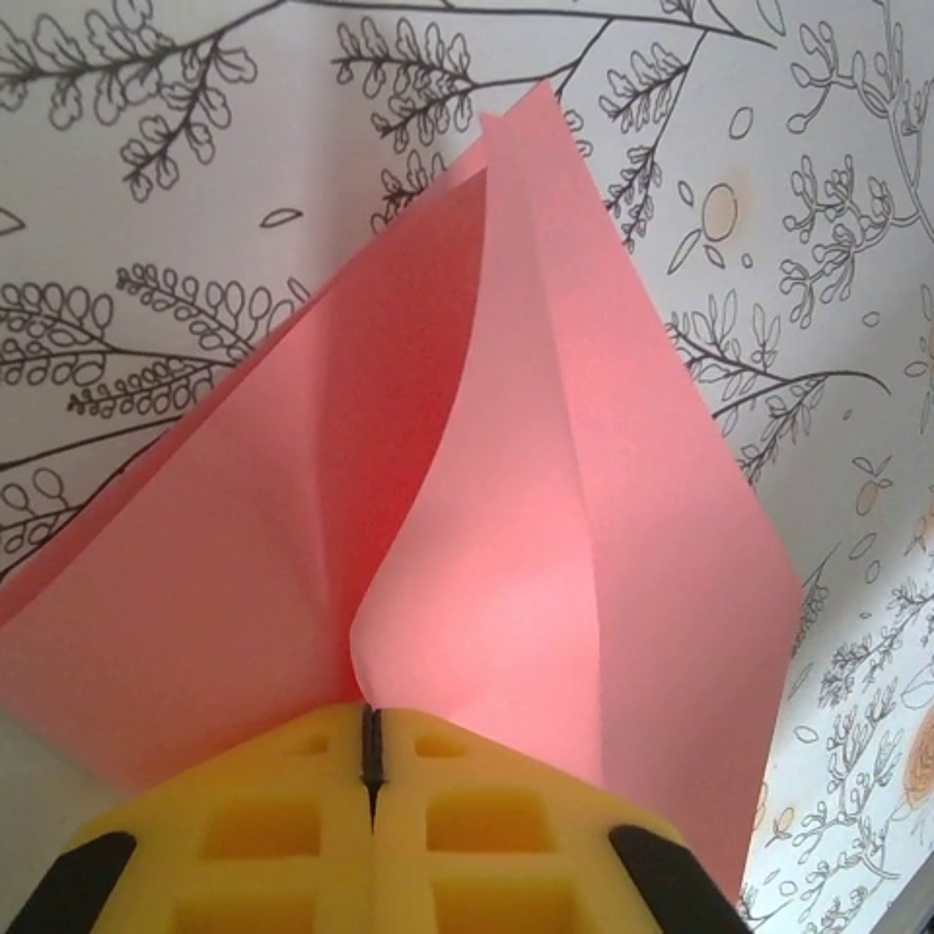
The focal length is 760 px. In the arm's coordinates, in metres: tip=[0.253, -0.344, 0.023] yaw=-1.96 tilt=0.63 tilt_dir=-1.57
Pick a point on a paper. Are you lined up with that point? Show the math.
Paper: at (508, 487)
Where the gripper would land if lowered vertically: (340, 719)
Gap right in the picture: about 0.026 m
Gap up in the picture: about 0.029 m
Picture right, in the arm's axes = (cos(yaw), sin(yaw)) = (cos(-1.96), sin(-1.96)) = (-0.379, -0.925)
Picture up, in the arm's axes = (-sin(yaw), cos(yaw)) = (0.925, -0.379)
Move = gap right * picture right + gap up * picture up = 0.026 * (-0.379, -0.925) + 0.029 * (0.925, -0.379) = (0.017, -0.035) m
Goal = tip + move = (0.253, -0.344) + (0.017, -0.035) = (0.270, -0.379) m
Distance to move = sqrt(0.017^2 + (-0.035)^2) = 0.039 m
Lined up (within 0.02 m)? 0.039 >= 0.02, so no
